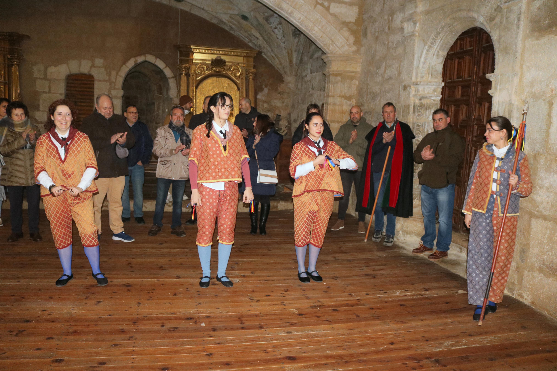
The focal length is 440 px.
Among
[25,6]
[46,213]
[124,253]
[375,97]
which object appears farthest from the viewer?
[25,6]

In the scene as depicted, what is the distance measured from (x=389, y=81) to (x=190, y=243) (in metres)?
3.54

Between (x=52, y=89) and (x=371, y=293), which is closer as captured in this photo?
(x=371, y=293)

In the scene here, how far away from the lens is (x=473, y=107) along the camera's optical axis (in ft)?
16.5

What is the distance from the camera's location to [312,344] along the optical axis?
2930 mm

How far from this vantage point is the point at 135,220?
5930 millimetres

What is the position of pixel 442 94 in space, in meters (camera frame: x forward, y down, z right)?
(5.63, -1.16, 2.10)

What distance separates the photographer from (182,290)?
3.76 m

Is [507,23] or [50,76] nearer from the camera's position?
[507,23]

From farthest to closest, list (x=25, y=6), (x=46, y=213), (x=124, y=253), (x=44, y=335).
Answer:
(x=25, y=6), (x=124, y=253), (x=46, y=213), (x=44, y=335)

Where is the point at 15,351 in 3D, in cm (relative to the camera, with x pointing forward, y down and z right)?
(267, 101, -160)

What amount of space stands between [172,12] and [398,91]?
7.02 m

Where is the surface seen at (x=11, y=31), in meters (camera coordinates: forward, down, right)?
(9.53, -3.34, -5.78)

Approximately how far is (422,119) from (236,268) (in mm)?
3052

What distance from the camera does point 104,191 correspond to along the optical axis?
16.4ft

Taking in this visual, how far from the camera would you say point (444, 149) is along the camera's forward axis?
477 centimetres

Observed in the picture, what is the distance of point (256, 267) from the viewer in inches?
174

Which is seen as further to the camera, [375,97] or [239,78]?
[239,78]

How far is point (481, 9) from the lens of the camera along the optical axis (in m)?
4.40

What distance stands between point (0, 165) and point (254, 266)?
3.26 metres

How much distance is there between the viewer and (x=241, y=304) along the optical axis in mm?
3525

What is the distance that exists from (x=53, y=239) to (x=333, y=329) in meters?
3.31

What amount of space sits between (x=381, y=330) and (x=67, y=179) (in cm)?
272
